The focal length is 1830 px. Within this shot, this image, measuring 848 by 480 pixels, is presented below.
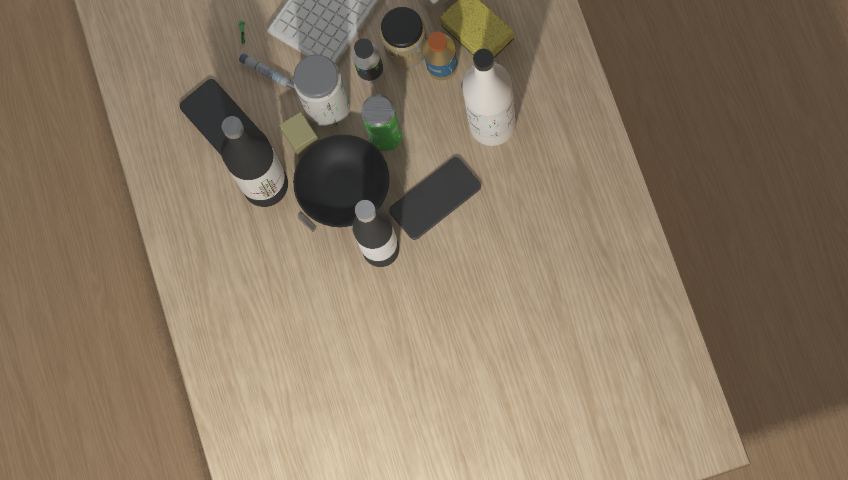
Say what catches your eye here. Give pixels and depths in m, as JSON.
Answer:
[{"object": "bottle", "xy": [367, 61], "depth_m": 2.933}, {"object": "sponge", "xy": [476, 27], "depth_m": 2.992}]

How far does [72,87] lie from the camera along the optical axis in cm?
370.8

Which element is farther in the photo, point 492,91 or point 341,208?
point 341,208

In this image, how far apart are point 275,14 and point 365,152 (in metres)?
0.299

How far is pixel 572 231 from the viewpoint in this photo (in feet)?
9.596

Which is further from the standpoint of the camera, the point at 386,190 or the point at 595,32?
the point at 595,32

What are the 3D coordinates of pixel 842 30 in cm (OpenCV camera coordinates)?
(82.5, -41.3, 360.8)

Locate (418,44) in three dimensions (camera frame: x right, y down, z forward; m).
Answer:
(-0.009, -0.314, 2.942)

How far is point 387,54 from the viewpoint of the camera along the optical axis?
299.7 cm

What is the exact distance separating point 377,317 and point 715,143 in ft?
3.179

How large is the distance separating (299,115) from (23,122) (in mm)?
959

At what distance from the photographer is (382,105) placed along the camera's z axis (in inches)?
112.75

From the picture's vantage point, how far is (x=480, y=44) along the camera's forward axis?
9.789 feet

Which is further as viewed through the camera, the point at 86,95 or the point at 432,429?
the point at 86,95

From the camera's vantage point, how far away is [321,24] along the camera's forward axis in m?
3.034

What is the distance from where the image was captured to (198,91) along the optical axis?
3.030 meters

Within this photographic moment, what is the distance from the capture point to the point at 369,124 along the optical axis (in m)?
2.861

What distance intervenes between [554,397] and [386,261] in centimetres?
34.2
